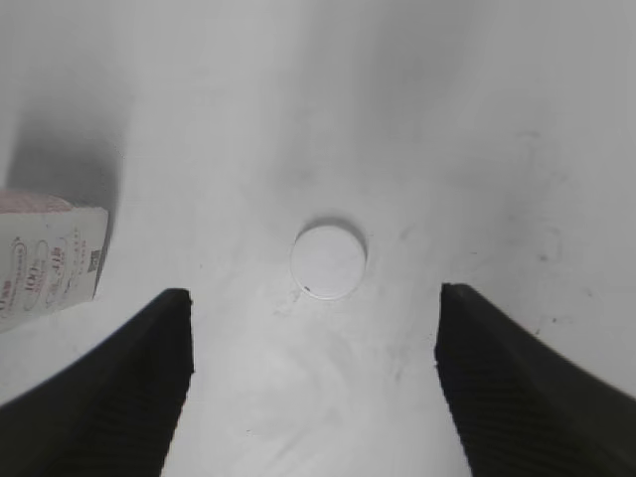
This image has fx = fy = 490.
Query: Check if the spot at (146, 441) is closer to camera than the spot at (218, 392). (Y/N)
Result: Y.
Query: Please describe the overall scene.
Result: The view looks down on a pale grey, slightly marked surface with a small disc-shaped object near the middle. Part of a box with printed lettering is visible at the left edge. Two dark, blurred gripper fingers extend into the view from the lower corners.
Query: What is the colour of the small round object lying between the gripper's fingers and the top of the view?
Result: The small round object is white.
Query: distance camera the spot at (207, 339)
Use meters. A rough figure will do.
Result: 0.26 m.
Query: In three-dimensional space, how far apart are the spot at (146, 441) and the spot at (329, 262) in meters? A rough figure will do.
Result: 0.16 m.
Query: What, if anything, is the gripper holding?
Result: Nothing; the gripper is empty.
